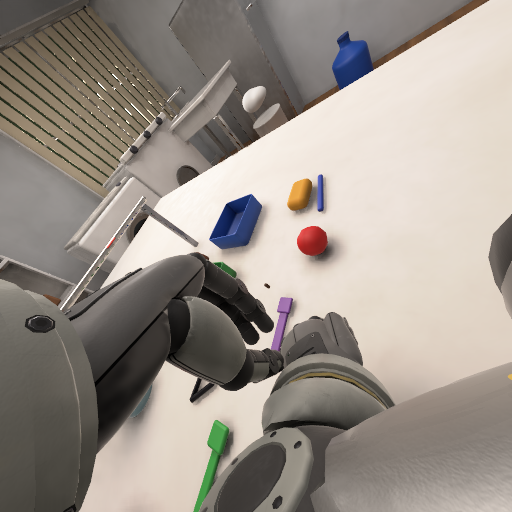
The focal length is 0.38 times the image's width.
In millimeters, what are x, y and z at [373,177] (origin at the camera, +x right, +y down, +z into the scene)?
(241, -161, 433)

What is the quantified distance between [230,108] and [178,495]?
339.2 cm

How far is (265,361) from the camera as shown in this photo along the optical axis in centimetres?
11.0

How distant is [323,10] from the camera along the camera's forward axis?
208.3 centimetres

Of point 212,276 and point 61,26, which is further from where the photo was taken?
point 61,26

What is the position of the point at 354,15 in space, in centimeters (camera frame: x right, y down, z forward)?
(95.7, -233.7, 205.1)

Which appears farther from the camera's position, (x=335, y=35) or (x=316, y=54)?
(x=316, y=54)

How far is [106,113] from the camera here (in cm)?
259.7

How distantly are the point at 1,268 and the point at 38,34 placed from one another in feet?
8.072

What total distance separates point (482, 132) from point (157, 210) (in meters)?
1.611

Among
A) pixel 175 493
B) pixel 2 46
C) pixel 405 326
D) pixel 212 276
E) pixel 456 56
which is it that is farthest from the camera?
pixel 2 46

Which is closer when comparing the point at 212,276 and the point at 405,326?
the point at 212,276

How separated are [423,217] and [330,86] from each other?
10.169ft

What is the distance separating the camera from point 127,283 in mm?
71

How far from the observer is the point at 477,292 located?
24.3cm

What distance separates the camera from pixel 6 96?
1.992m

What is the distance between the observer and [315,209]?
490mm

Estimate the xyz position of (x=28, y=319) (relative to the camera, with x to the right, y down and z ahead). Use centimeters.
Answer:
(-3.9, 1.1, 3.6)

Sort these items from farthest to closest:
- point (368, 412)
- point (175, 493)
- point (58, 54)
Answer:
point (58, 54), point (175, 493), point (368, 412)

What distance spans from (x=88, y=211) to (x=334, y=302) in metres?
3.095

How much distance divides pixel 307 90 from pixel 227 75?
1.079m

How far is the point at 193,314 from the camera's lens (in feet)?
0.242

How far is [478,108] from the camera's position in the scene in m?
0.369
